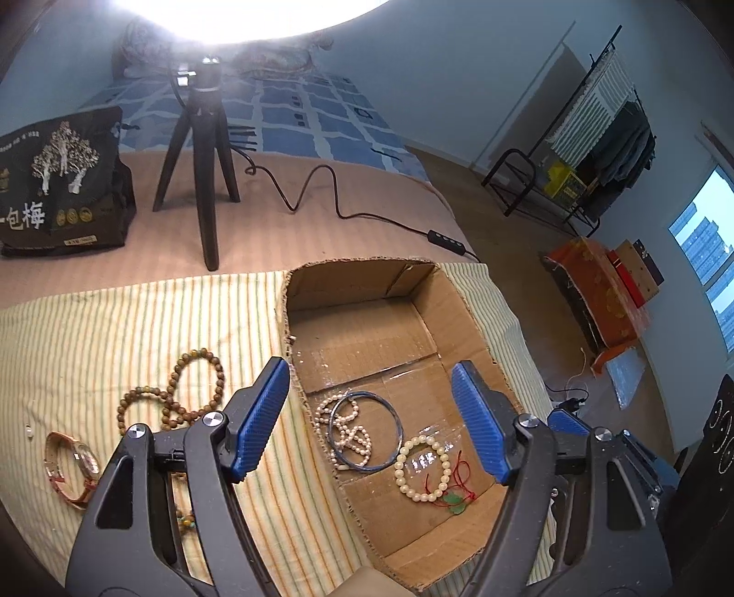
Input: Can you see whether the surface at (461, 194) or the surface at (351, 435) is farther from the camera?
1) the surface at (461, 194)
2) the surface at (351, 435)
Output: 1
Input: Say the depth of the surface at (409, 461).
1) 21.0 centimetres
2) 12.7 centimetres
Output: 1
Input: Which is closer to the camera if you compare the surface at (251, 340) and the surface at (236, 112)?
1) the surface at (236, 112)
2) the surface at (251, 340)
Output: 2
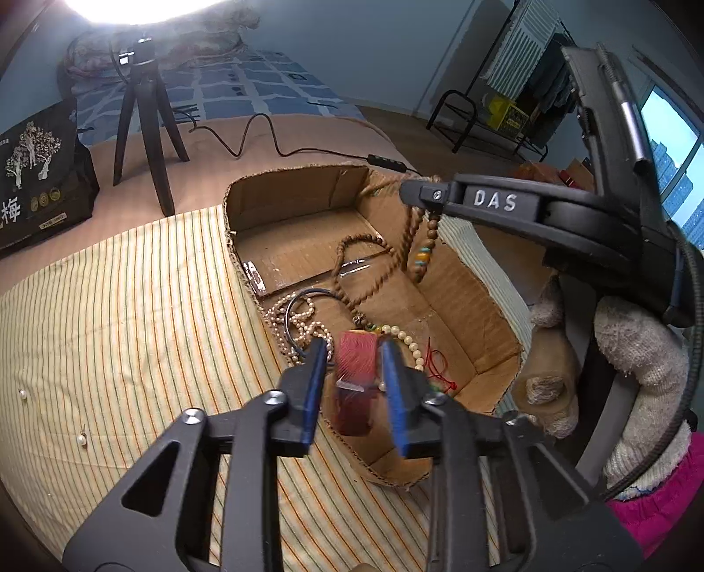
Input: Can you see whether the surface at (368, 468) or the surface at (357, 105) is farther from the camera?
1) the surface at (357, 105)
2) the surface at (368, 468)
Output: 1
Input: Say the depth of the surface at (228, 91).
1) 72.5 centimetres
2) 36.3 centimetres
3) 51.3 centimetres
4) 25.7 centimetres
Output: 3
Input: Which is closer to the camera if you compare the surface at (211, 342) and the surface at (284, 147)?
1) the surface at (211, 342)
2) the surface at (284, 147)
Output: 1
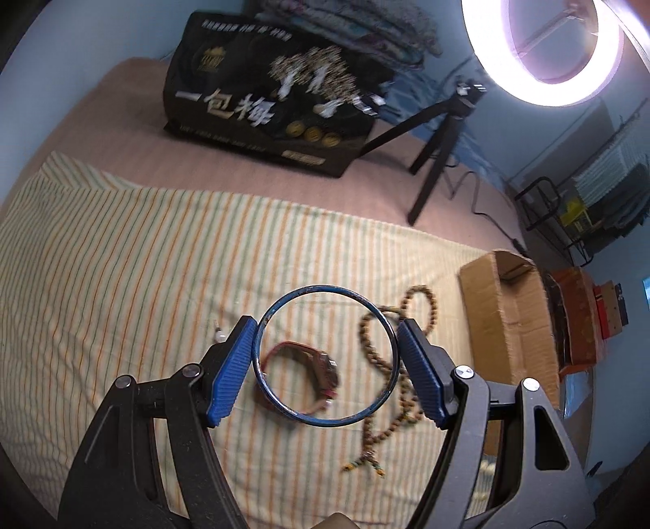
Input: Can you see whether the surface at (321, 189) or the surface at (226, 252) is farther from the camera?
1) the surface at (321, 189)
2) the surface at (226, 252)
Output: 1
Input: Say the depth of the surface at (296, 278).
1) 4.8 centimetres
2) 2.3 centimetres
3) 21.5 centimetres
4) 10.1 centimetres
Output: 3
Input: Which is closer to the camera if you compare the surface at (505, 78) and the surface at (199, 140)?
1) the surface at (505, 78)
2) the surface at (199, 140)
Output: 1
